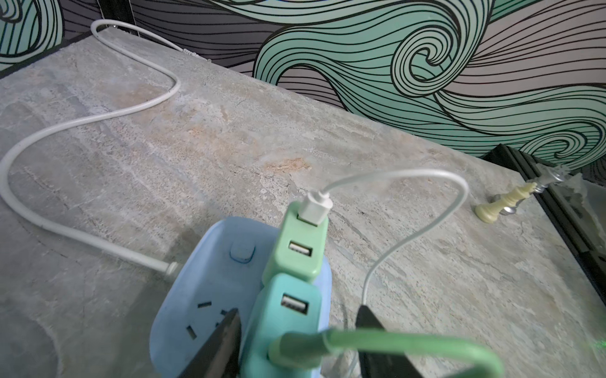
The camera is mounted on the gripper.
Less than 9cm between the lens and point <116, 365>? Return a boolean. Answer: False
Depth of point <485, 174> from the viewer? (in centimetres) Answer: Depth: 34.9cm.
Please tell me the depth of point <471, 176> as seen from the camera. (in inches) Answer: 13.2in from the camera.
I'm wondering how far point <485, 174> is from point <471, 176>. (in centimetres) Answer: I get 3.8cm.
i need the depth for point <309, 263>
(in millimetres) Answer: Roughly 103mm.
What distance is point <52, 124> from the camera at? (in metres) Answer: Its depth is about 0.201m.
